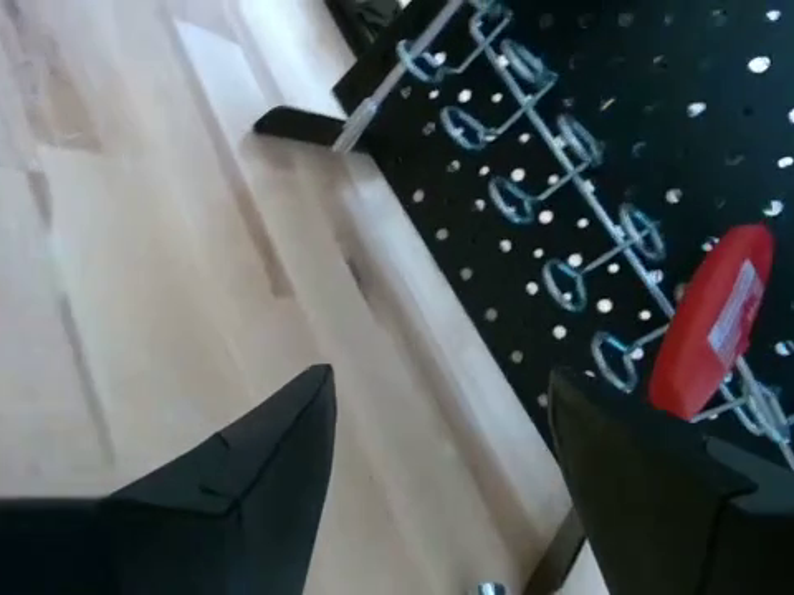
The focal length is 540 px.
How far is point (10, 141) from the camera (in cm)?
17.1
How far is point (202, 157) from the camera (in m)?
0.236
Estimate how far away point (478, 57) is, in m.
0.258
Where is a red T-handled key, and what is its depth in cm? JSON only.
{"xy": [707, 337], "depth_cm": 15.3}
